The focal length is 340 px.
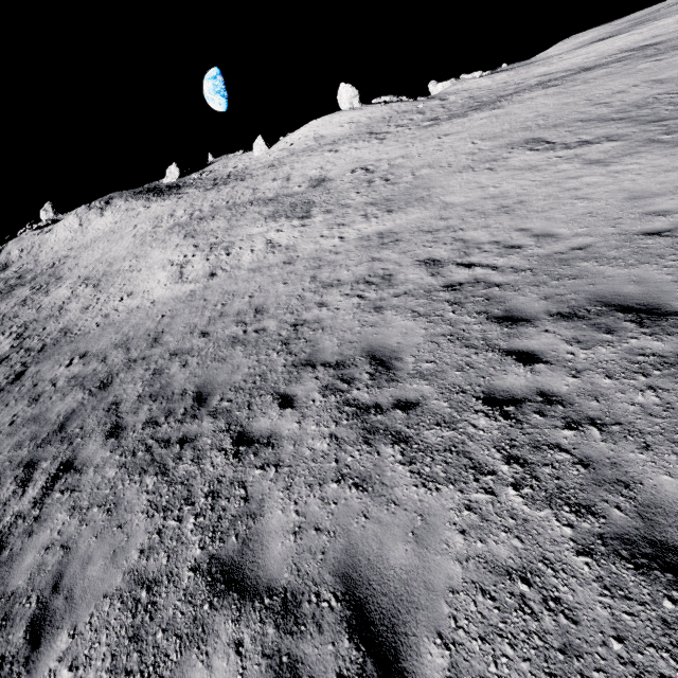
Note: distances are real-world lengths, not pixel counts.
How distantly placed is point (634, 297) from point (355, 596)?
612cm

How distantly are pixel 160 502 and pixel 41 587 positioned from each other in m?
1.63

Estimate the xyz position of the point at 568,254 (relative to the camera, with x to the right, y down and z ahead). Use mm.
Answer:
(5074, -1863, 7500)

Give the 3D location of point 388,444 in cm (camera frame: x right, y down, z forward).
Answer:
(68, 145, 468)

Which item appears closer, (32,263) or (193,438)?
(193,438)

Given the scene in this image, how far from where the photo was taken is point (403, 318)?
7.58 metres

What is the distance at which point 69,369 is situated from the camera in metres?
12.3

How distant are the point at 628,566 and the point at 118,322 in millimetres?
17689

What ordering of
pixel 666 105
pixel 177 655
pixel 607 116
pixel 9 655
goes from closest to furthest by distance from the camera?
pixel 177 655, pixel 9 655, pixel 666 105, pixel 607 116

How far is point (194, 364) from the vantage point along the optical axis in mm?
9164

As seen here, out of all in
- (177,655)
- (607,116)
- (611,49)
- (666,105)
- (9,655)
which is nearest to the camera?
(177,655)

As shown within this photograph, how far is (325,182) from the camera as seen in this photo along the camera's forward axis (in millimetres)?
23281

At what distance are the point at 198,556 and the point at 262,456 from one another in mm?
1510

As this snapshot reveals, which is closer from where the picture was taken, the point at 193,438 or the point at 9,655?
the point at 9,655

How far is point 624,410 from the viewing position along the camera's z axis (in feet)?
12.9

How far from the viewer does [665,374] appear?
4.16 meters

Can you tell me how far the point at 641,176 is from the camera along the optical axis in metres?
9.39

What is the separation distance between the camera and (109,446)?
6988mm

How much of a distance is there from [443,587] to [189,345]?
9.56 metres

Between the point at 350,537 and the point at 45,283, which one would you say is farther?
the point at 45,283

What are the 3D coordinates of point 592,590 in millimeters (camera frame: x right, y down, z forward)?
(2038, 2021, 2723)

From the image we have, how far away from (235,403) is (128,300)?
14505 mm

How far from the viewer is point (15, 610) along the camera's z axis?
4.36 meters
